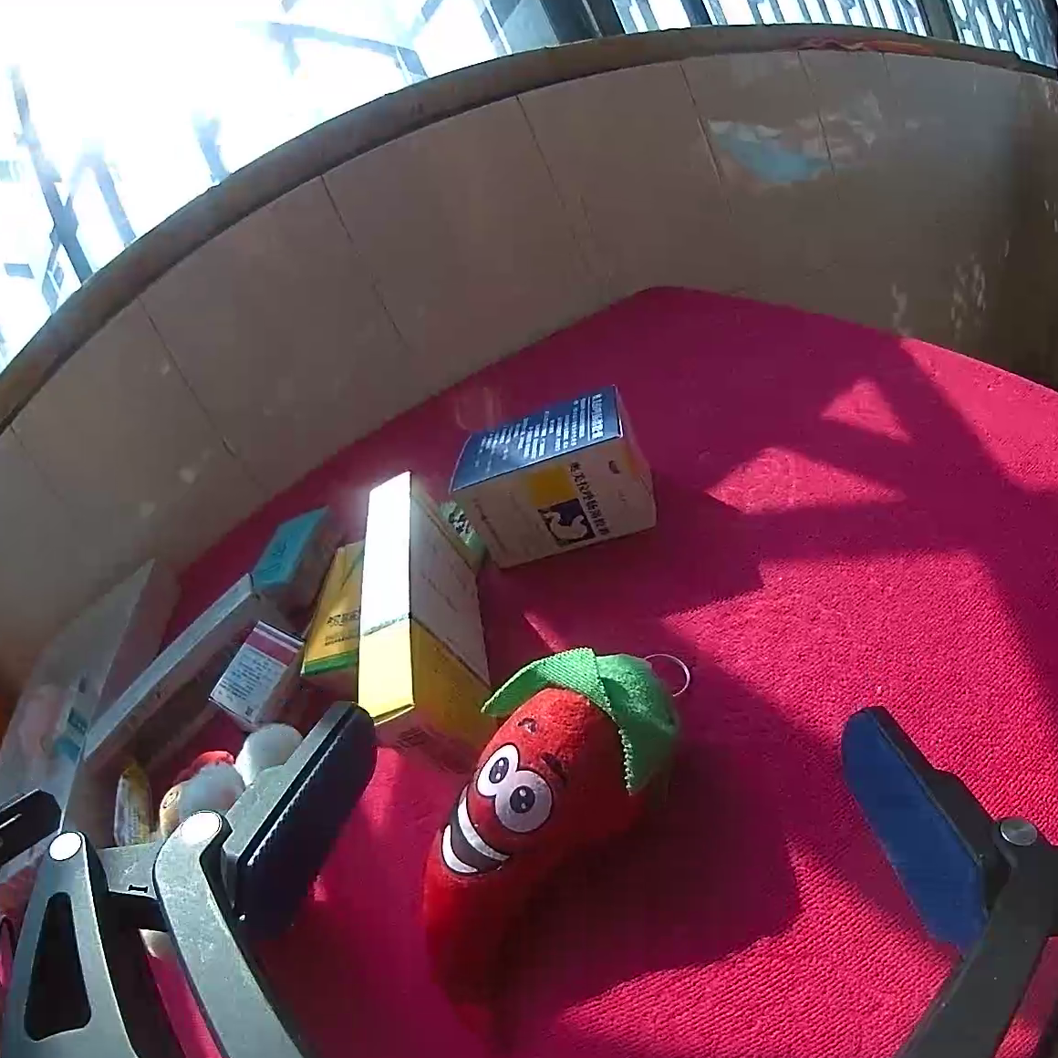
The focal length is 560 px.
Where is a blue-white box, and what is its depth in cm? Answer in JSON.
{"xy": [555, 487], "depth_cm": 23.7}
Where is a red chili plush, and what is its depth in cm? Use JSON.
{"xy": [543, 801], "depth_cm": 13.1}
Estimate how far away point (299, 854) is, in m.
0.074
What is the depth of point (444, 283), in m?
0.460
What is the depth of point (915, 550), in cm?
18.9
